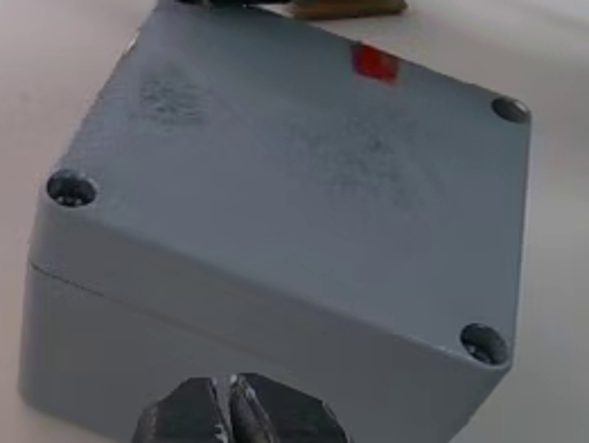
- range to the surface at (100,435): 15.0 cm
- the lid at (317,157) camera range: 14.3 cm
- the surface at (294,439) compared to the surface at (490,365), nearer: the surface at (294,439)
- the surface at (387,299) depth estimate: 12.7 cm
